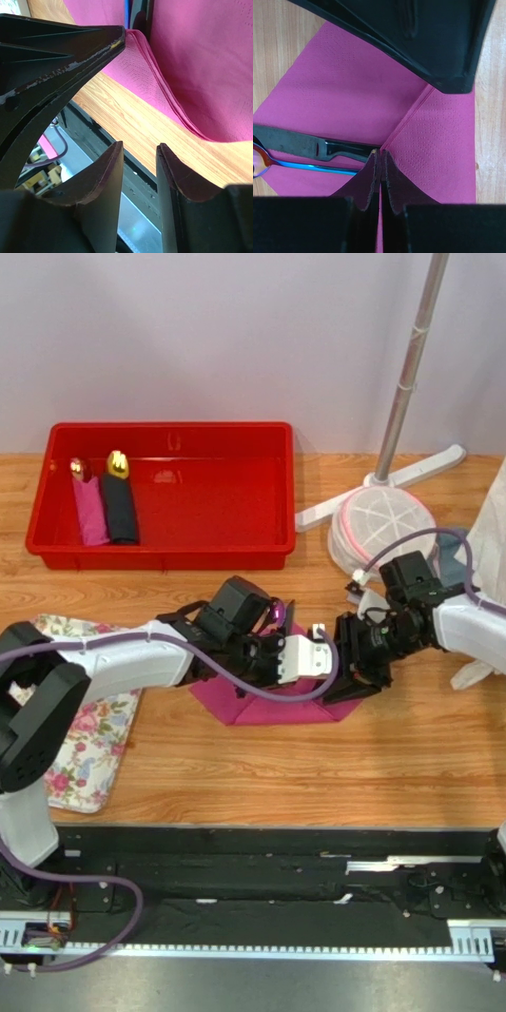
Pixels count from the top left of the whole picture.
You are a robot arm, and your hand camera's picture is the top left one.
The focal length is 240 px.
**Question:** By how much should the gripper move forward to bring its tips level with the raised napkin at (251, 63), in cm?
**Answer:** 2.3

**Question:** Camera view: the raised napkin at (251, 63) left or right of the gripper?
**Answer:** right

